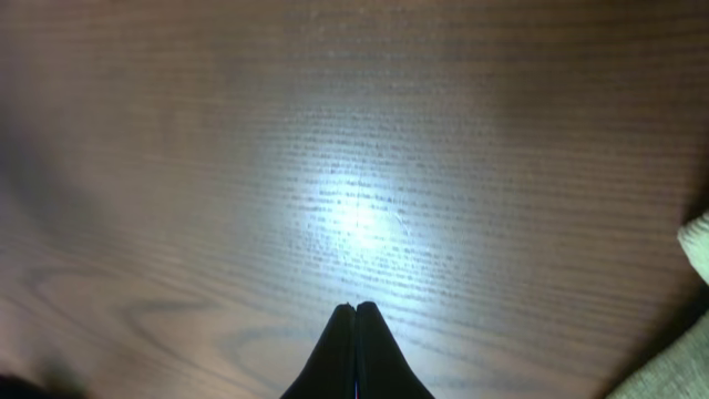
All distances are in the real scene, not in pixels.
Query: Please compute the straight-line distance between the point at (490, 133) and the point at (82, 372). Spell it out.
Result: seventeen inches
Query: In this picture, how far from the camera is the point at (278, 364)? Spell it out.
Result: ten inches
Query: Give the 3D distance separating the point at (113, 102) and the point at (671, 42). Spell it out.
Result: ten inches
